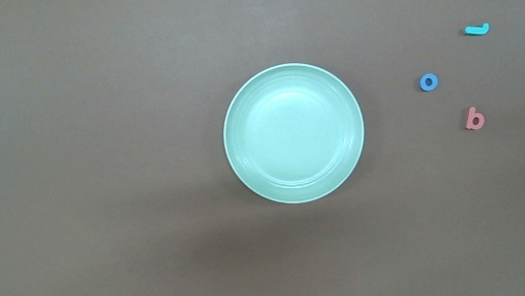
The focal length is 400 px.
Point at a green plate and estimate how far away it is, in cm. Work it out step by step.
Location: (293, 133)
Opposite edges: (262, 196), (325, 70)
Span in the image = sqrt((325 - 262)**2 + (196 - 70)**2) = 141 px
Actual span ~ 19.8 cm
Depth = focal length * actual span / span in the image = 400 * 19.8 / 141 = 56.2 cm
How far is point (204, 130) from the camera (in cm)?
57.6
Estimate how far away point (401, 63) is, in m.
0.57
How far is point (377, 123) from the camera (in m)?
0.58
